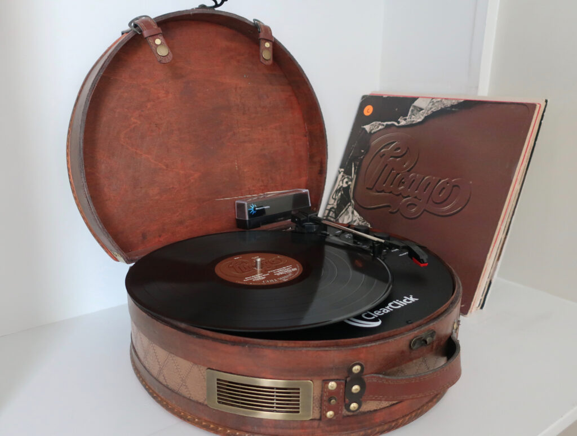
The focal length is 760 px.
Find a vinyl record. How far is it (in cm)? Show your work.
Pixel: (253, 289)
Opposite edges: (125, 282), (389, 280)
Size in the image = sqrt((389 - 125)**2 + (282 - 280)**2) = 264 px
True size ~ 29.8 cm
Depth = focal length * true size / size in the image = 760 * 29.8 / 264 = 85.8 cm
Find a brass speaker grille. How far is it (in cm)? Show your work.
Pixel: (260, 396)
Opposite edges: (207, 388), (311, 404)
Size in the image = sqrt((311 - 207)**2 + (404 - 388)**2) = 105 px
True size ~ 10.6 cm
Depth = focal length * true size / size in the image = 760 * 10.6 / 105 = 76.7 cm
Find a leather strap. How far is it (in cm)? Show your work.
Pixel: (415, 381)
Opposite edges: (362, 398), (460, 365)
Size in the image = sqrt((460 - 362)**2 + (398 - 365)**2) = 103 px
True size ~ 10.5 cm
Depth = focal length * true size / size in the image = 760 * 10.5 / 103 = 77.5 cm
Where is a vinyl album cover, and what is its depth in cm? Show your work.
Pixel: (439, 176)
Opposite edges: (345, 150), (517, 197)
Size in the image = sqrt((517 - 345)**2 + (197 - 150)**2) = 178 px
True size ~ 25.8 cm
Depth = focal length * true size / size in the image = 760 * 25.8 / 178 = 110.2 cm
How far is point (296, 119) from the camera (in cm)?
112.4
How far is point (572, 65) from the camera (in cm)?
104.8
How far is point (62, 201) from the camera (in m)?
0.997
